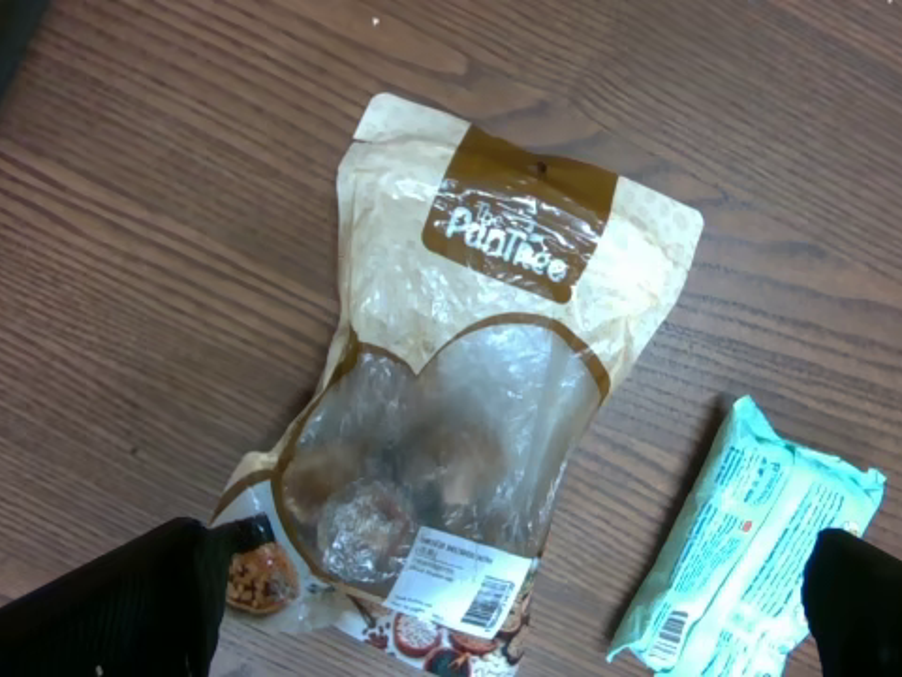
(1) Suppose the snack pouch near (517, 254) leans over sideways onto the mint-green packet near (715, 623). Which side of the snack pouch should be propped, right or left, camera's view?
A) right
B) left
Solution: A
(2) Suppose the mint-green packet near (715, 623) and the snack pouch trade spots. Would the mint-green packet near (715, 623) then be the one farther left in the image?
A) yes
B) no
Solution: A
